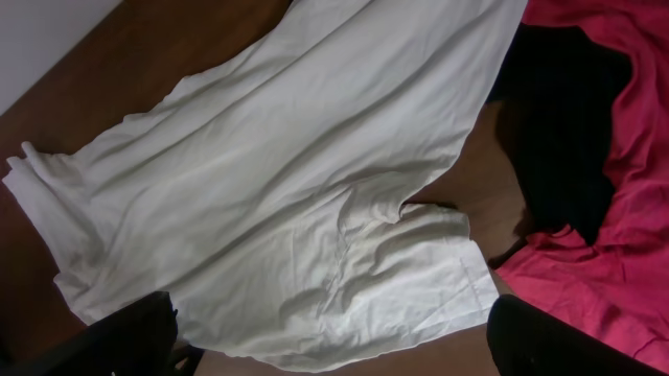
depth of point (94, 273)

49.0 cm.

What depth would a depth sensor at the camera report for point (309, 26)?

35.7 cm.

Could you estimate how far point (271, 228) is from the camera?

40.6 cm.

